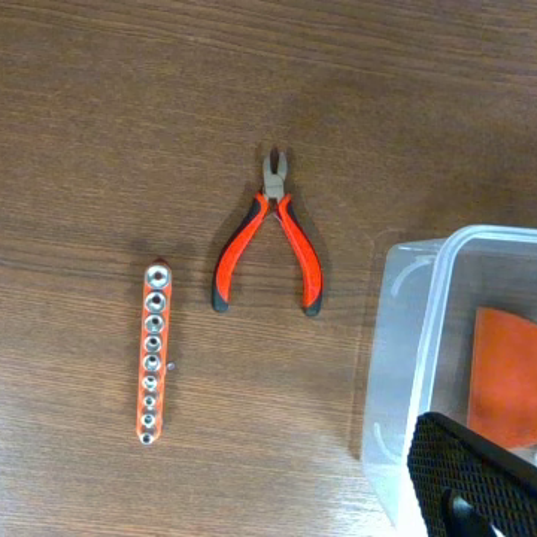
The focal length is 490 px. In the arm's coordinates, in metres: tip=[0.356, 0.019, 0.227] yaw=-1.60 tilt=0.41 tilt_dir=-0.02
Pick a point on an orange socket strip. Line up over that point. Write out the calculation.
Orange socket strip: pixel (157, 285)
Where the gripper would land: (196, 303)
Gap right in the image ≈ -0.024 m
Gap up in the image ≈ 0.013 m
Image right, in the arm's axes = (cos(yaw), sin(yaw)) = (cos(-1.60), sin(-1.60)) = (-0.029, -1.000)
Image up, in the arm's axes = (-sin(yaw), cos(yaw)) = (1.000, -0.029)
Move = gap right * image right + gap up * image up = -0.024 * (-0.029, -1.000) + 0.013 * (1.000, -0.029) = (0.014, 0.024) m
Target = tip + move = (0.356, 0.019) + (0.014, 0.024) = (0.370, 0.043) m
Length of the move = sqrt(0.014^2 + 0.024^2) = 0.028 m
Already lined up (within 0.02 m)? 0.028 >= 0.02, so no
